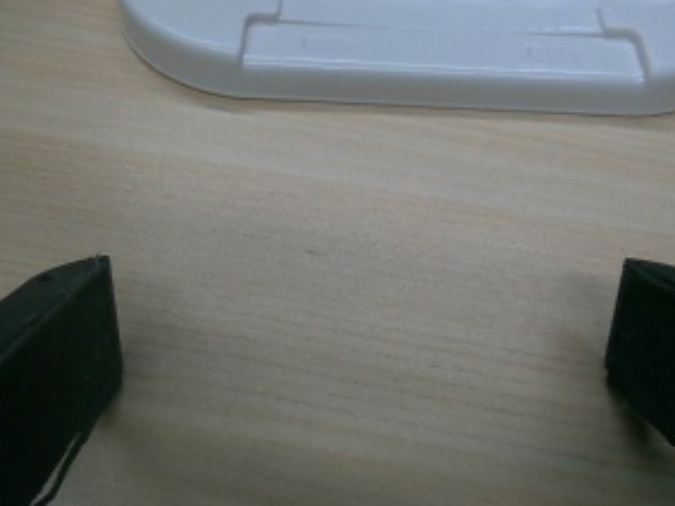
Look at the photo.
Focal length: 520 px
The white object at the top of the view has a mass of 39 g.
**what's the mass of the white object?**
The white object has a mass of 39 g.

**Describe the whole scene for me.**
The camera looks down at a pale wood-grain surface that is mostly bare. A black gripper finger comes in from each side, with nothing held between them. Along the top edge is part of a shiny white object with a rounded corner and a recessed section.

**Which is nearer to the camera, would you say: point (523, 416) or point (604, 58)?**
Point (523, 416).

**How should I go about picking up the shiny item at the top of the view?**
Move the camera back to see all of it first, then grip it gently by an edge since the surface looks smooth and may be slippery.

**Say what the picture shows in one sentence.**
A close-up of a light wood-grain surface with two dark gripper fingers at the sides and part of a glossy white plastic-looking object at the top.

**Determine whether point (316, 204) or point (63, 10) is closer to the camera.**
Point (316, 204).

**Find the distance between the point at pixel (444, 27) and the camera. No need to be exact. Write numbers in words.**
Thirteen centimetres.

